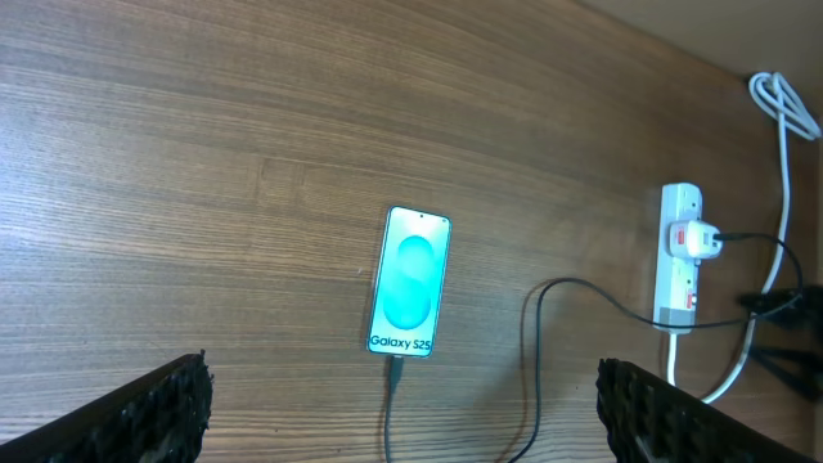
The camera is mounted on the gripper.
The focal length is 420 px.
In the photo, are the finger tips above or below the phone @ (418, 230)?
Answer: below
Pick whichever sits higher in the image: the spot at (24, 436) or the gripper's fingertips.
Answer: the gripper's fingertips
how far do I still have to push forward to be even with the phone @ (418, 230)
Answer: 12.3 inches
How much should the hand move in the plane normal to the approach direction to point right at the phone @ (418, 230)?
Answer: right by 0.2 inches, down by 4.5 inches
